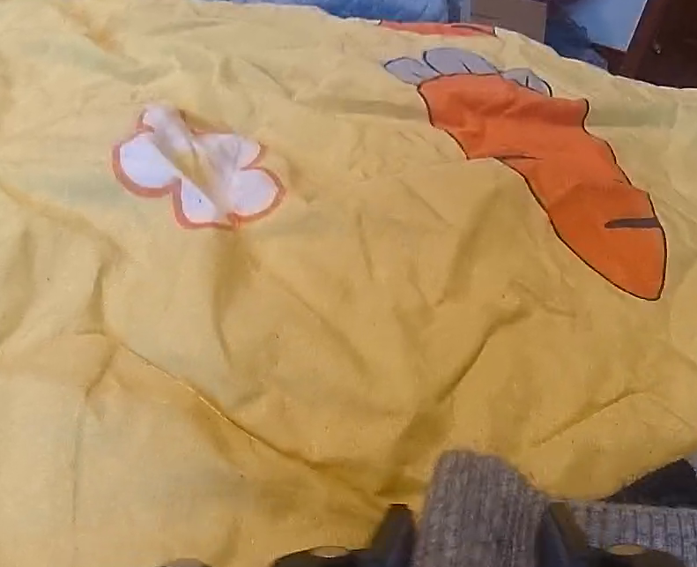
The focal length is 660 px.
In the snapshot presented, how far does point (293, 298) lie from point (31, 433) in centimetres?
8.4

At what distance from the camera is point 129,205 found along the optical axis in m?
0.208

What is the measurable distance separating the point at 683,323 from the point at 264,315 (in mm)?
149

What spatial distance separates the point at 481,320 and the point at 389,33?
241 millimetres

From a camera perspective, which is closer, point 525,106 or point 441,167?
point 441,167

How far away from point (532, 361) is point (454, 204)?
72 mm

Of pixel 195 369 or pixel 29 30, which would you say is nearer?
pixel 195 369

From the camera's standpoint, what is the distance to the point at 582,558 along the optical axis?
9.2 cm

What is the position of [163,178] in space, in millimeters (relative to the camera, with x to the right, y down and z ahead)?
(-63, -36, 217)

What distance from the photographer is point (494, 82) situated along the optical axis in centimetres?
33.2

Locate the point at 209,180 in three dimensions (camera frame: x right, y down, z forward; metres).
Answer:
(-0.049, -0.036, 0.225)

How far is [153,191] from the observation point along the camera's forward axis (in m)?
0.213

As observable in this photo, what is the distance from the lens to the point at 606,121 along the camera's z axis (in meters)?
0.326

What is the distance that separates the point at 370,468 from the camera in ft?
0.522

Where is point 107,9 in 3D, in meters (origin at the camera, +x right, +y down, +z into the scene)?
(-0.142, -0.156, 0.335)

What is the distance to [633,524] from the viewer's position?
14.0 centimetres

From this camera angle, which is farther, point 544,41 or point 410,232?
point 544,41

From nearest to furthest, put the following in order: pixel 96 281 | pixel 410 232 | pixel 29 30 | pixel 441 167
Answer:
1. pixel 96 281
2. pixel 410 232
3. pixel 441 167
4. pixel 29 30

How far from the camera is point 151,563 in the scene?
132 millimetres

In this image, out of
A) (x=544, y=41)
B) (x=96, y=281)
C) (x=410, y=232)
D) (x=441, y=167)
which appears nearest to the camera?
(x=96, y=281)

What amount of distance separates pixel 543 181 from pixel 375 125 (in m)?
0.074

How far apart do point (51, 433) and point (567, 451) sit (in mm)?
138

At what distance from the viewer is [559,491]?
16.2cm
